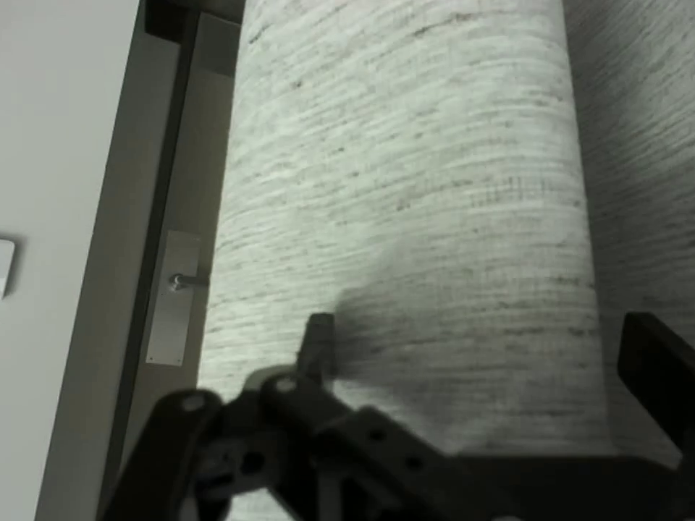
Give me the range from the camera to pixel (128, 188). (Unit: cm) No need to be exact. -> 166 centimetres.
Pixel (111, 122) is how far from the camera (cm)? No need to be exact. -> 131 centimetres.
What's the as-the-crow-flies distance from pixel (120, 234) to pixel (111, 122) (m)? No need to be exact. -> 0.43 metres.
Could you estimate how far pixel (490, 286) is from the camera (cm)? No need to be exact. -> 14 centimetres.
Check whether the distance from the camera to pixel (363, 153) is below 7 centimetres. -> No.
